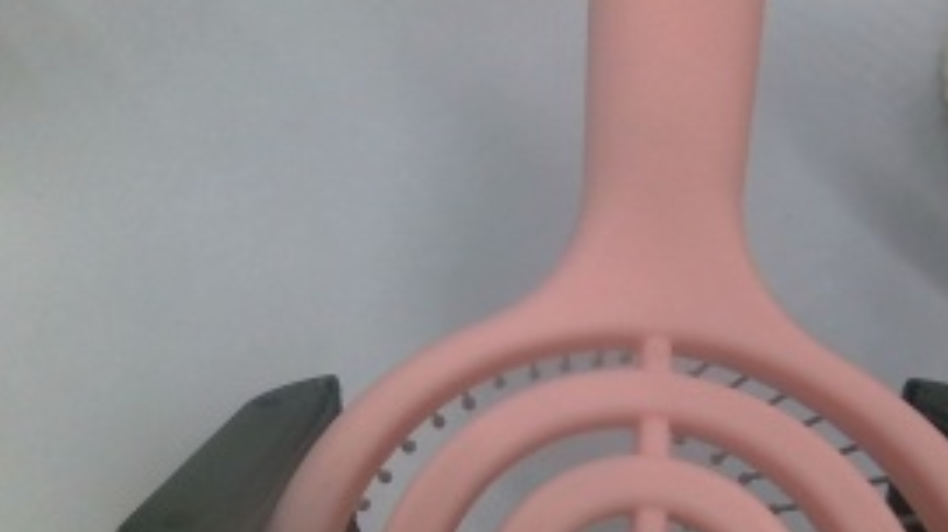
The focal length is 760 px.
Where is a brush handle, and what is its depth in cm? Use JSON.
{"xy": [676, 1], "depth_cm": 7.8}
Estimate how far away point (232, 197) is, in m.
0.201
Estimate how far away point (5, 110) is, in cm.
21.2
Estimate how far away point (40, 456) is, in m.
0.177
